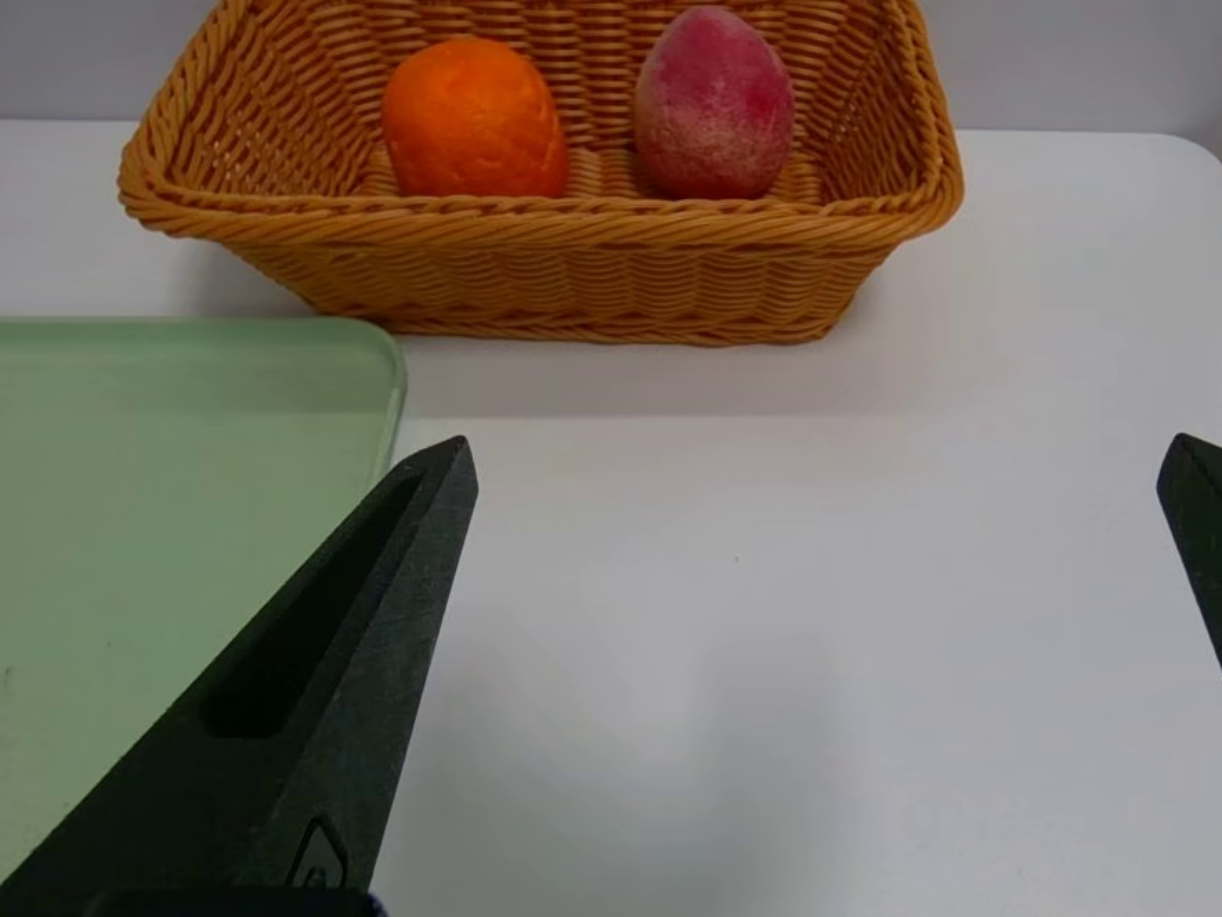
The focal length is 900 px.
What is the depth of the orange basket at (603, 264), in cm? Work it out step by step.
True span ≈ 29.1 cm
Edge pixels: (120, 172), (960, 172)
Span in the image = 960 - 120 = 840 px
Distance from the camera = focal length · true span / span in the image = 900 · 29.1 / 840 = 31.2 cm
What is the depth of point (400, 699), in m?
0.10
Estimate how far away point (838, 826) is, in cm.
26.9
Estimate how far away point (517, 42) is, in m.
0.42
